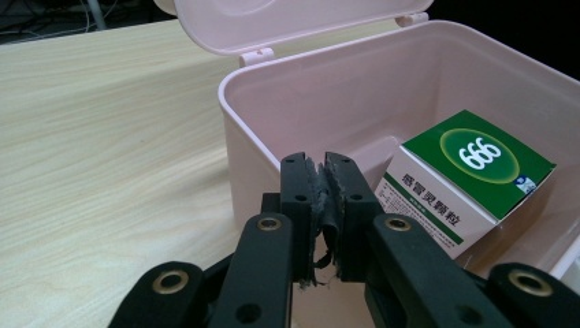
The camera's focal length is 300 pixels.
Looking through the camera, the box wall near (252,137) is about 0.119 m away.
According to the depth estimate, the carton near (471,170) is 0.197 m from the camera.
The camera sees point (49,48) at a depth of 0.378 m.
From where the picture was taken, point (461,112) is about 0.240 m away.
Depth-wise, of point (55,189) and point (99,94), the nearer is point (55,189).
